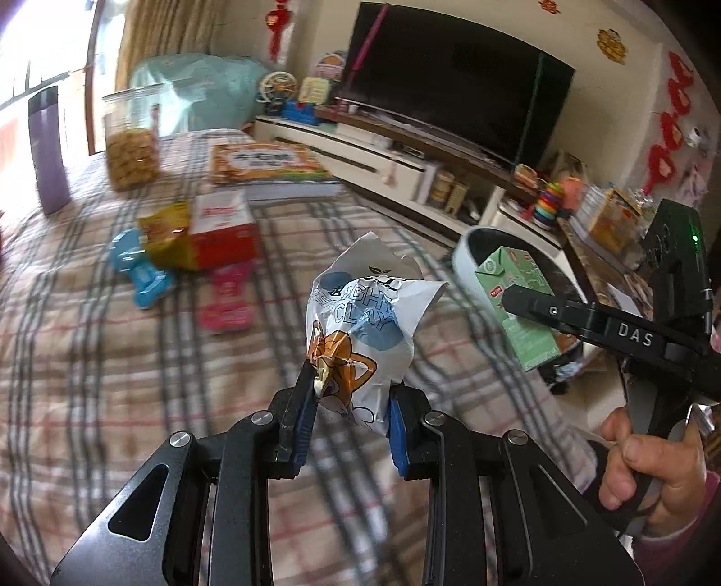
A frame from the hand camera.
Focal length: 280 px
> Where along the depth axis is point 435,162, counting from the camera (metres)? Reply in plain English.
Point 435,162 lies at roughly 1.293 m from the camera.
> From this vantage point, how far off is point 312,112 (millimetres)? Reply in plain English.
From where the picture was taken, point 312,112 is about 1405 mm away.
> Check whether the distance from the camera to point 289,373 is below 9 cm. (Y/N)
N
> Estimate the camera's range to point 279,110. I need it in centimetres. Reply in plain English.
Point 279,110 sits 151.2 cm from the camera.
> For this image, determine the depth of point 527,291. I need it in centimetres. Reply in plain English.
Point 527,291 has a depth from the camera of 14.3 cm.
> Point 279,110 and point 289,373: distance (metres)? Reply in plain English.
From point 279,110 to point 289,373 it is 1.907 m.
